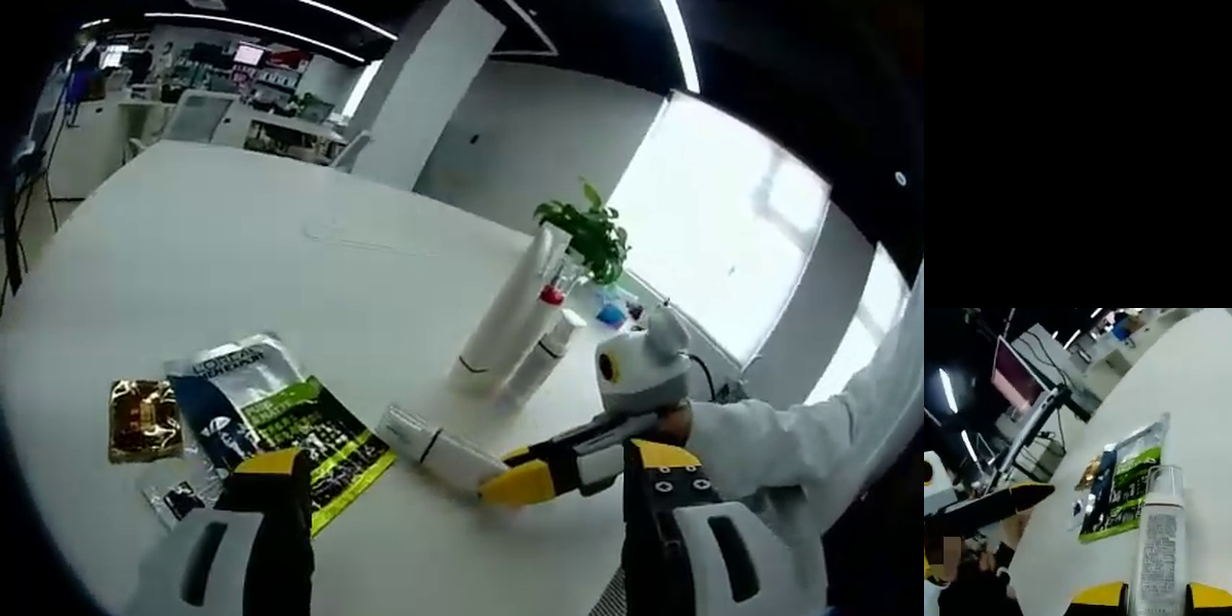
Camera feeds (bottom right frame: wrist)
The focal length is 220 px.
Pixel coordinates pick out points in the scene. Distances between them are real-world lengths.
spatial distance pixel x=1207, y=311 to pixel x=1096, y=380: 124 in
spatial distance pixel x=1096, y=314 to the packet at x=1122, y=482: 210 in
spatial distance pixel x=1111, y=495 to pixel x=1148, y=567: 6 in
